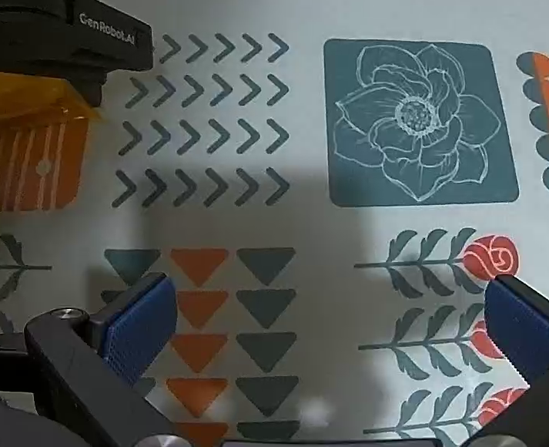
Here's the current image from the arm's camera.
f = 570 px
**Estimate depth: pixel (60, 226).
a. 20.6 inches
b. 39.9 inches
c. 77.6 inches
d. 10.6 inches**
d

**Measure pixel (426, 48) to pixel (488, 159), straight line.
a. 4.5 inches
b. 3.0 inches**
b

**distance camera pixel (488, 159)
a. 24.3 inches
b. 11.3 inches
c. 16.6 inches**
b

